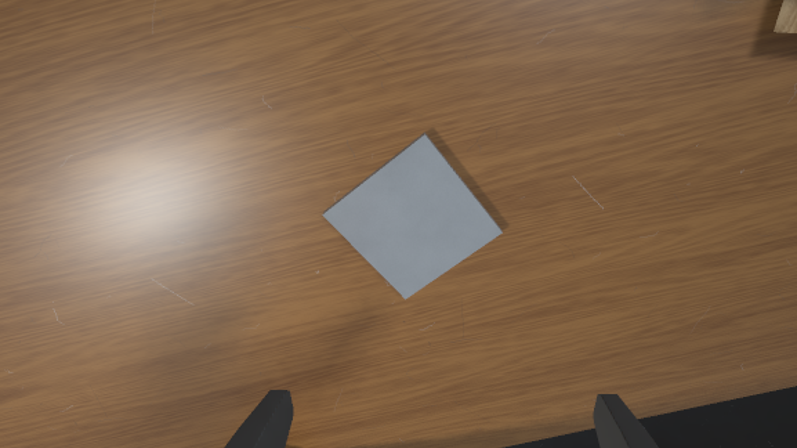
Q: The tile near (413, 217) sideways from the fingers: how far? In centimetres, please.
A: Left by 1.9 cm.
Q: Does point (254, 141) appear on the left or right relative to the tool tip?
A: Left.
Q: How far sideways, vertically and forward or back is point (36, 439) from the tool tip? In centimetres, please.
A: Left by 30.2 cm, down by 20.1 cm, forward by 14.4 cm.
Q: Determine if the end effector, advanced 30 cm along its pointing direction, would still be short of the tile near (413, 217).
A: Nope.
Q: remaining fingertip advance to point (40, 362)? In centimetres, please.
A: Approx. 14.8 cm.
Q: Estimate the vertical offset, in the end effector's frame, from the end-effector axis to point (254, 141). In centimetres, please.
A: Up by 1.8 cm.
